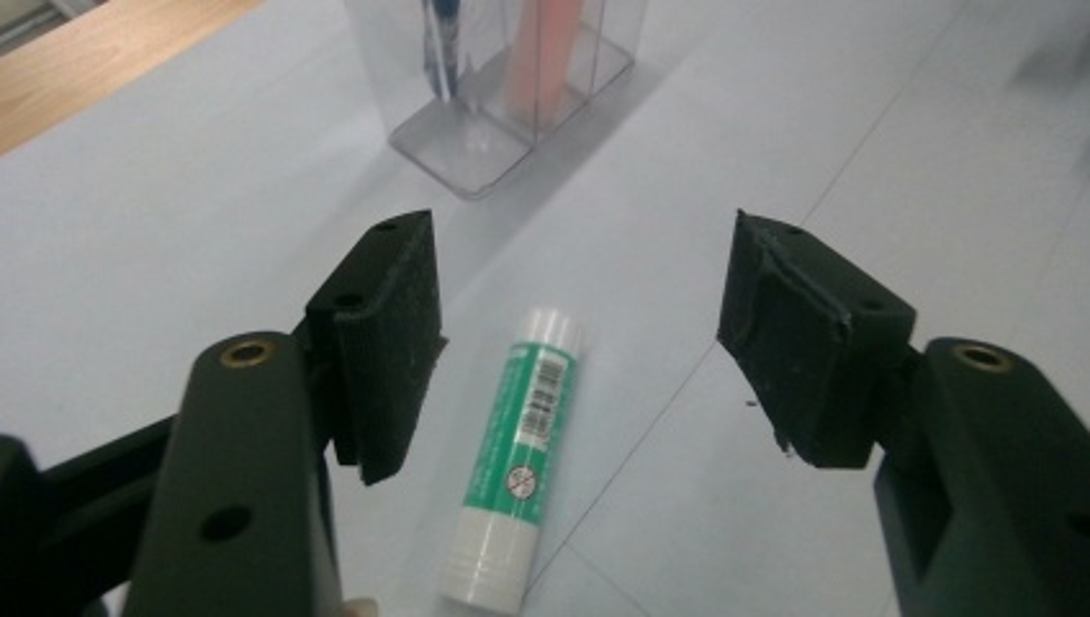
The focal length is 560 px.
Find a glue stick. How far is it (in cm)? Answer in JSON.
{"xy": [515, 451], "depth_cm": 17.4}
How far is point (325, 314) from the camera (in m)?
0.08
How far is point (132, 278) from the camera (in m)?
0.23
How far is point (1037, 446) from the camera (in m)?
0.06
